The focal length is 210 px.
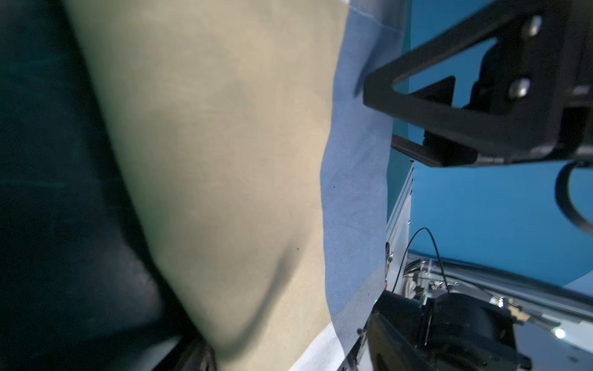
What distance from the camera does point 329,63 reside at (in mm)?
98

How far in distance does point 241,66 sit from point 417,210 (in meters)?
0.557

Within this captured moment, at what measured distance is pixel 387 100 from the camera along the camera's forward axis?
0.102 meters

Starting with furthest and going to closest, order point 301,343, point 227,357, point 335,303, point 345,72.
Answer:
point 335,303, point 301,343, point 345,72, point 227,357

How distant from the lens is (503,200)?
40.8 centimetres

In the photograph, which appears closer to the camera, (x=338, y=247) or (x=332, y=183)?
(x=332, y=183)

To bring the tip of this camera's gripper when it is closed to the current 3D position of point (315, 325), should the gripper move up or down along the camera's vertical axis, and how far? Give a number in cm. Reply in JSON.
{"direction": "down", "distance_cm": 3.9}

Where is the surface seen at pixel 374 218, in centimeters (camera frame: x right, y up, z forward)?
(6.8, -2.3, 17.5)

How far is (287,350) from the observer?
12.3cm

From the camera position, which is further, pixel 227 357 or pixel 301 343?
pixel 301 343

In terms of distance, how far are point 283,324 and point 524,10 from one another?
0.176m

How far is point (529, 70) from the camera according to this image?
86 mm

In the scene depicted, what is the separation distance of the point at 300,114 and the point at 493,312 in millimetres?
308

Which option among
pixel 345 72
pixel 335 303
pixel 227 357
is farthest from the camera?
pixel 335 303

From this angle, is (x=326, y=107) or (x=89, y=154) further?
(x=326, y=107)

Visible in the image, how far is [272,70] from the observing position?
0.075 metres

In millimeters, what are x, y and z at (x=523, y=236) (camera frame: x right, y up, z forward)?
(490, -91, 440)

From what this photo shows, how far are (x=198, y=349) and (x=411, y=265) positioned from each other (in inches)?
25.72

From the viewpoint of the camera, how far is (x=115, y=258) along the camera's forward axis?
0.060 metres

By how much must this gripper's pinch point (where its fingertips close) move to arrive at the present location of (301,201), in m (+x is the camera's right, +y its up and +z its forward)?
(0.004, 0.045, 0.010)

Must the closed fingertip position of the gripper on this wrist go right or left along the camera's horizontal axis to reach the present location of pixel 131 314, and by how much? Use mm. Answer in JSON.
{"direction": "left", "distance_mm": 53}

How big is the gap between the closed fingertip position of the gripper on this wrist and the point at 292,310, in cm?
2.8

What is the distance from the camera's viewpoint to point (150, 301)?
69 millimetres

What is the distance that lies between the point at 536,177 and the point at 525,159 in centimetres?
40.9

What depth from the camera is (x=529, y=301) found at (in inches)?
19.35

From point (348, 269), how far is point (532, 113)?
12.9 cm

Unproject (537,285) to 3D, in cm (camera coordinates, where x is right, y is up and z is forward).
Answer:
(57.9, -21.1, 49.0)
